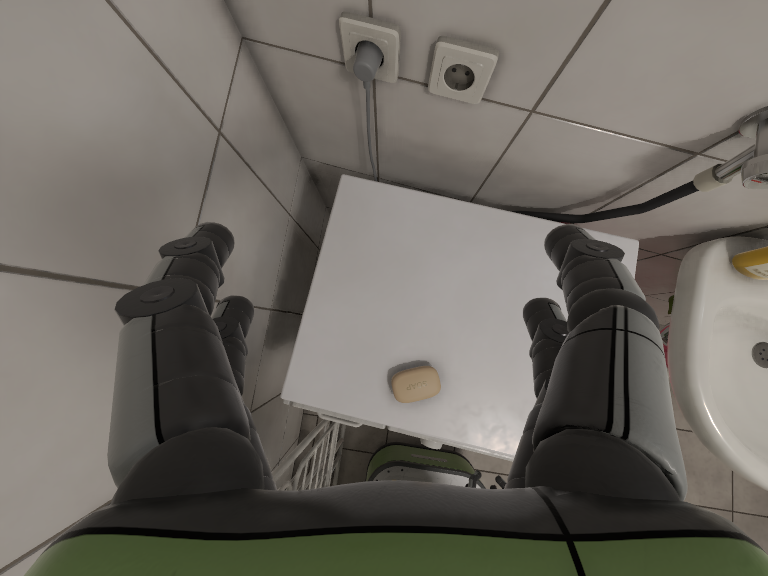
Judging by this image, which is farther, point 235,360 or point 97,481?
point 97,481

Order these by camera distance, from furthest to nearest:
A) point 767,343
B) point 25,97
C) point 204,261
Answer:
point 767,343 → point 25,97 → point 204,261

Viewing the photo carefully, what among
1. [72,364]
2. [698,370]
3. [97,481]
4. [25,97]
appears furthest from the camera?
[698,370]

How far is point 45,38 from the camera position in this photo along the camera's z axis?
224 millimetres

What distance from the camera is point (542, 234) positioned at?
1.867 ft

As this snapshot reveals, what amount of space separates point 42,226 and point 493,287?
582mm

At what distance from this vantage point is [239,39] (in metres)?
0.46

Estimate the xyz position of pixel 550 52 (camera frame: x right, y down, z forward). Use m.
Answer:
(0.201, -0.284, 0.355)

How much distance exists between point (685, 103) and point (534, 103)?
6.83 inches

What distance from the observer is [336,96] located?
0.53 meters

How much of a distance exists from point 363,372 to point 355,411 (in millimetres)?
69

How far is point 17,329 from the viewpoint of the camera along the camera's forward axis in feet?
0.77

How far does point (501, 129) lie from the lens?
494mm

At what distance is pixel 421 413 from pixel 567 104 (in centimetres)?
53.3

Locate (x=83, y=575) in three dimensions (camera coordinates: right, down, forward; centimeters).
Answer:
(-2.6, 2.5, 2.6)

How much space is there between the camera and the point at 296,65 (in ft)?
1.59

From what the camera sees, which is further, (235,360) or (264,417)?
(264,417)

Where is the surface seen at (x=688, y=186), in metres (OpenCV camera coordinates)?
(0.451, -0.150, 0.435)

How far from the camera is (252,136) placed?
0.53m

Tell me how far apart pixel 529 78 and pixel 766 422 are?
2.875 feet

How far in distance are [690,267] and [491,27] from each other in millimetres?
606

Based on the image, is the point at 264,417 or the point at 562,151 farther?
the point at 264,417

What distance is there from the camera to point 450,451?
1225 millimetres
